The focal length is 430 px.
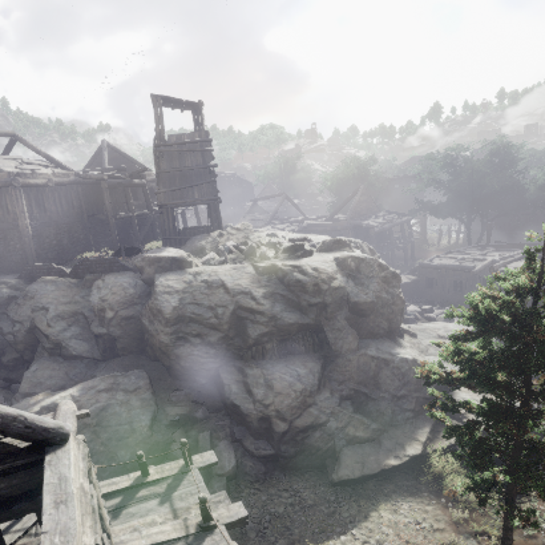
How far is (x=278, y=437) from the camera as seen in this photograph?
1403cm

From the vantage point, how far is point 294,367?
15893mm

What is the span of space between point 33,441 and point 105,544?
2.40 meters

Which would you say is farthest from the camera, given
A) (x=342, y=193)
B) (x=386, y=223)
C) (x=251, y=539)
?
(x=342, y=193)

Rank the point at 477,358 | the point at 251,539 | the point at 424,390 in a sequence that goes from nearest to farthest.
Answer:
the point at 477,358 → the point at 251,539 → the point at 424,390

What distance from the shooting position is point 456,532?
1176 cm

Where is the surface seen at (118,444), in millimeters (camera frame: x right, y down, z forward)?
(-5305, 5938, 13868)

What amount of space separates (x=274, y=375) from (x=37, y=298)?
13081 mm

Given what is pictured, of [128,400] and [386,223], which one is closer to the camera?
[128,400]

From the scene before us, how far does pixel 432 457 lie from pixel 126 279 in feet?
45.9

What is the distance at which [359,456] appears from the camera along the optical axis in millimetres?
14018

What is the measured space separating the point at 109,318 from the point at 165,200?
1028 cm

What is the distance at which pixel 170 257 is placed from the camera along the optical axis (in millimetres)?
18342

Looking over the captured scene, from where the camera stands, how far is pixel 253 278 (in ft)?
57.7

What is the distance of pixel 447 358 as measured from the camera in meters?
11.1

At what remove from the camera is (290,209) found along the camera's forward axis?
68.9 m

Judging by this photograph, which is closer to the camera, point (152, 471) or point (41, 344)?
point (152, 471)

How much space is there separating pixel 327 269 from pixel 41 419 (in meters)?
12.4

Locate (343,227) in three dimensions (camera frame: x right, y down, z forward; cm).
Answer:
(658, -408, 4142)

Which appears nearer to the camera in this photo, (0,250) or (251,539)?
(251,539)

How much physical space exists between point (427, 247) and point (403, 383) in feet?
142

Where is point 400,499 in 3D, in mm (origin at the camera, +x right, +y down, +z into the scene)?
(3935, 7041, 13005)

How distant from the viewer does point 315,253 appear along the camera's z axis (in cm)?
1990
